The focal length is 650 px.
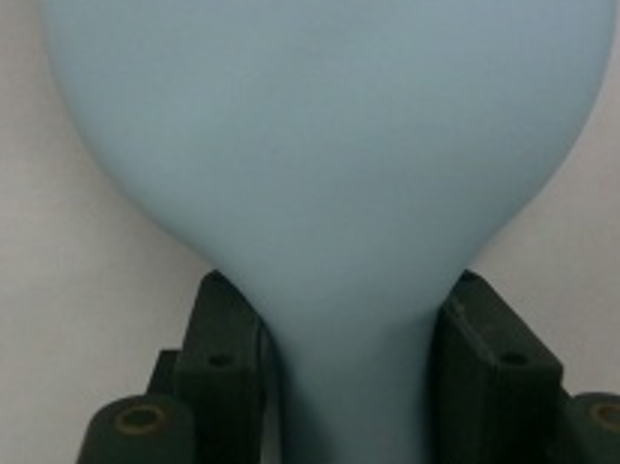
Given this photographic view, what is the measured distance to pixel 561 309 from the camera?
0.119 m

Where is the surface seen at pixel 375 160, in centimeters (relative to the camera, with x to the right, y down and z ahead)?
(0.8, -0.9, 8.1)

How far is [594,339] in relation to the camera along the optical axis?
0.120 m

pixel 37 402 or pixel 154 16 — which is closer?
pixel 154 16

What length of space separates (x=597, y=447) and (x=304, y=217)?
0.137 ft

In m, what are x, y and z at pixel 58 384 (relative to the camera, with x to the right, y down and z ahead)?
(-0.044, 0.027, 0.110)

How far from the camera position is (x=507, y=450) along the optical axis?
0.072 meters

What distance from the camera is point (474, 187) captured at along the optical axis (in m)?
0.084

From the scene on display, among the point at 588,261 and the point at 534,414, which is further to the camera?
the point at 588,261

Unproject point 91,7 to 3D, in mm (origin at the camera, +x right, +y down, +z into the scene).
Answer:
(-27, -27, 79)

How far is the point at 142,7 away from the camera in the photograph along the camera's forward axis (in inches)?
3.09

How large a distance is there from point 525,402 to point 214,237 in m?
0.042

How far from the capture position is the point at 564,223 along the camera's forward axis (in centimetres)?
12.0

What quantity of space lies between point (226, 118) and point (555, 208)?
0.224 ft

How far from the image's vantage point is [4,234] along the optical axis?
0.110m

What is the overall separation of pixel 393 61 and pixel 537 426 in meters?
0.045

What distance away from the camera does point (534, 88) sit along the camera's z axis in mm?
83

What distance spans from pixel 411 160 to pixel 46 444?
7.9cm

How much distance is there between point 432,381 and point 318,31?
0.048 meters

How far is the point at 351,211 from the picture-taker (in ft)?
0.270

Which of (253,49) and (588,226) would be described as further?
(588,226)
